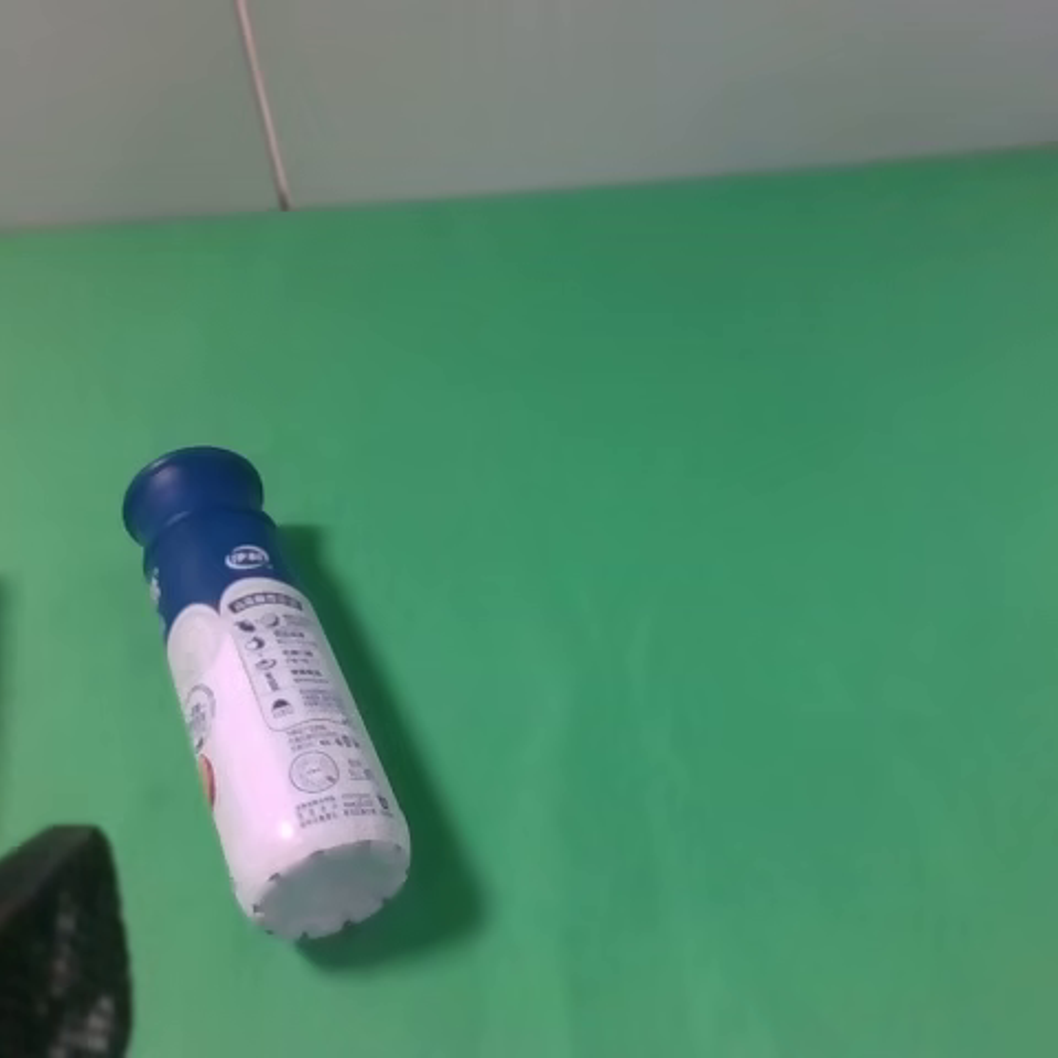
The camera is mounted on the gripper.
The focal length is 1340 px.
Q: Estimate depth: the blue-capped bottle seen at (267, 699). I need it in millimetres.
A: That's 395 mm.
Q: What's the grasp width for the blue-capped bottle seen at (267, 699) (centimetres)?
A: It's about 4.8 cm across.
